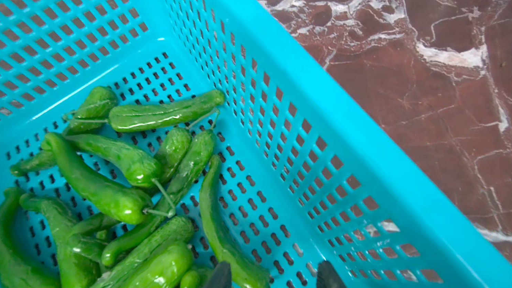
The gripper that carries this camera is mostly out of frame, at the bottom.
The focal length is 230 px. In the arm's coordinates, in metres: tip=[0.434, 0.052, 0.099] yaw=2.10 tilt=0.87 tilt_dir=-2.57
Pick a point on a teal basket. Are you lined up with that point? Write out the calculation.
Teal basket: at (358, 138)
Going straight down, the gripper lands at: (278, 262)
Offset right in the picture ≈ 0.034 m
Offset up in the picture ≈ 0.046 m
Picture right, in the arm's axes = (cos(yaw), sin(yaw)) = (cos(2.10), sin(2.10)) = (-0.505, 0.863)
Picture up, in the arm's axes = (-sin(yaw), cos(yaw)) = (-0.863, -0.505)
Move = offset right · picture right + offset up · picture up = 0.034 · (-0.505, 0.863) + 0.046 · (-0.863, -0.505) = (-0.057, 0.006) m
Target = tip + move = (0.434, 0.052) + (-0.057, 0.006) = (0.377, 0.058) m
Distance to move = √((-0.057)² + 0.006²) = 0.057 m
Lined up (within 0.02 m)? 0.057 ≥ 0.02, so no
